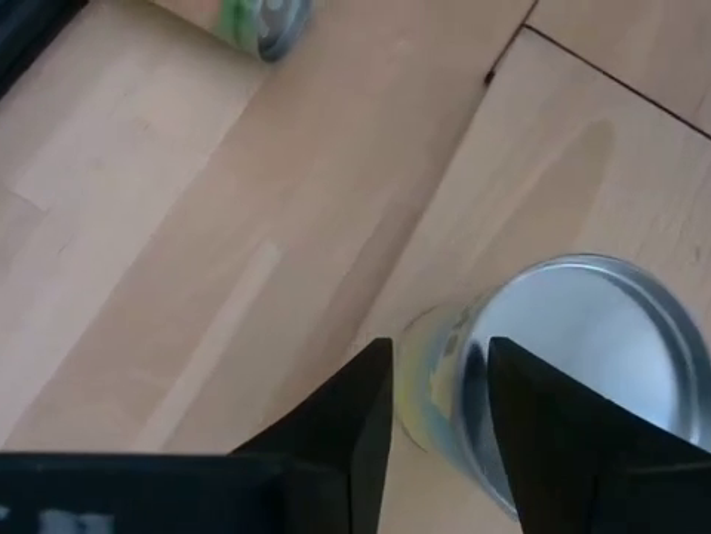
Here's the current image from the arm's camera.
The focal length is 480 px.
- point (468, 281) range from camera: 21.5 centimetres
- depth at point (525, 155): 22.7 centimetres
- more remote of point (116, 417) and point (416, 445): point (116, 417)
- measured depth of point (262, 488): 3.6 centimetres
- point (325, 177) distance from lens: 26.6 centimetres
